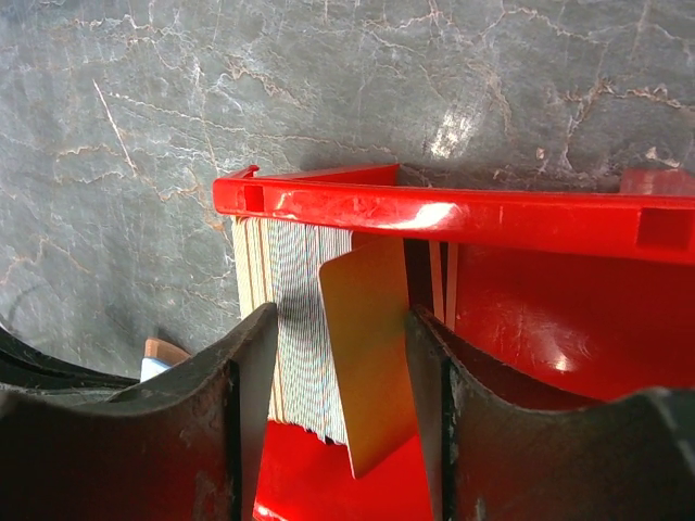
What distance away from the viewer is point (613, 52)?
127 millimetres

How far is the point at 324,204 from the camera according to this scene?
100 mm

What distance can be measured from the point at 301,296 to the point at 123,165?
203mm

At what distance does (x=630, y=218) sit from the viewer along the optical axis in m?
0.07

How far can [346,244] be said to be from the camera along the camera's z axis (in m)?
0.13

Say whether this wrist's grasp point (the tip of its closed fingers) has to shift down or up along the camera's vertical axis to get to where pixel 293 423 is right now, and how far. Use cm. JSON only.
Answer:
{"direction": "down", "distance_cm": 4.6}

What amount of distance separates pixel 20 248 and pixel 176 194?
0.26m

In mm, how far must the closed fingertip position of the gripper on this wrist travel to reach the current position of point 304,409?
41

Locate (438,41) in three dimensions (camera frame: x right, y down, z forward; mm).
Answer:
(34, -80, 153)

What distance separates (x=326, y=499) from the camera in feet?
0.48

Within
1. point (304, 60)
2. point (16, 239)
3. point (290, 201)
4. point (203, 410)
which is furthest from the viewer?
point (16, 239)

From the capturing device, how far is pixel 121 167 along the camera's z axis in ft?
0.92

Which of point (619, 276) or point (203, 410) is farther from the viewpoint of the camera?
point (619, 276)

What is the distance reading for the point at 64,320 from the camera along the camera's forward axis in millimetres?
392

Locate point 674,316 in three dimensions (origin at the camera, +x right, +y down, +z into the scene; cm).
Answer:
(10.3, 1.7, 13.2)

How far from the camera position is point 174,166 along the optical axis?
0.822 feet

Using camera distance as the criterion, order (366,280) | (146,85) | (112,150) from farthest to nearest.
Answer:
1. (112,150)
2. (146,85)
3. (366,280)

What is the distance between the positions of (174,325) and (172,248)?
0.06 m

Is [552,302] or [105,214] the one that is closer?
[552,302]

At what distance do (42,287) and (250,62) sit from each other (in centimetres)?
33.6

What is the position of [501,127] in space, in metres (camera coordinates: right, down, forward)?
(0.055, -0.047, 0.149)

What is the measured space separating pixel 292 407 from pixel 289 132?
0.12 meters

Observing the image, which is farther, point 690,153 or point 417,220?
point 690,153

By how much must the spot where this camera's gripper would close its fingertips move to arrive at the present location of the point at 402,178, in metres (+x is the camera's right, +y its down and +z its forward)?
(0.025, -0.052, 0.025)

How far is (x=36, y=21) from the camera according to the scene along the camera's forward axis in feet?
0.96

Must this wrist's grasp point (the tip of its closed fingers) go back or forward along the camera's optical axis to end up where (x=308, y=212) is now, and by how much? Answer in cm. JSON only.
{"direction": "back", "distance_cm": 4.6}
